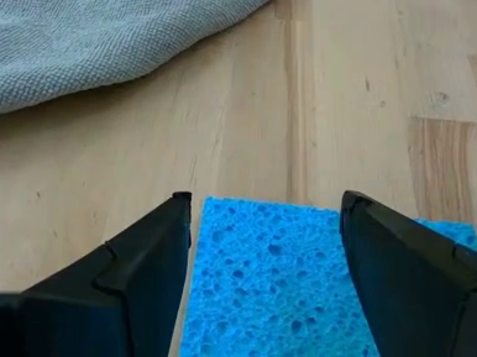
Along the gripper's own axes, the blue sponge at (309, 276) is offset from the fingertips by 1.7 centimetres to the right, 3.9 centimetres down and 2.0 centimetres forward.
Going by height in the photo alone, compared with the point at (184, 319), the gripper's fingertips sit higher.
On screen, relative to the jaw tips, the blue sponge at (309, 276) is lower.
